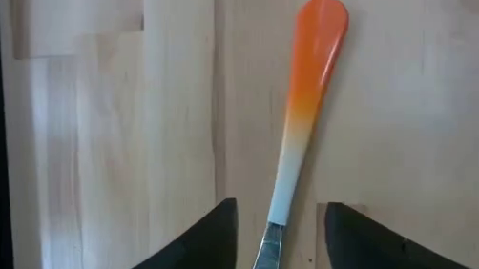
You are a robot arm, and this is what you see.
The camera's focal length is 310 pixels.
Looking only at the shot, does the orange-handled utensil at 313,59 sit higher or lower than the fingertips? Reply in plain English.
In the shot, the orange-handled utensil at 313,59 appears higher than the fingertips.
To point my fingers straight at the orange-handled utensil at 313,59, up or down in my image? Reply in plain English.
Per the wrist feed, pointing the jaws at the orange-handled utensil at 313,59 needs a move up.
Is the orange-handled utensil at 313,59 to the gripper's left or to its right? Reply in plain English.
Relative to the gripper, the orange-handled utensil at 313,59 is on the right.
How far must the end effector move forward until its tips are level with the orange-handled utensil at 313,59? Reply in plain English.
Only counting the approach direction, the orange-handled utensil at 313,59 is forward of the fingertip plane by 45 millimetres.
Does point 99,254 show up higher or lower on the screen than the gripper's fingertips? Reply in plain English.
Point 99,254 is lower in the picture.
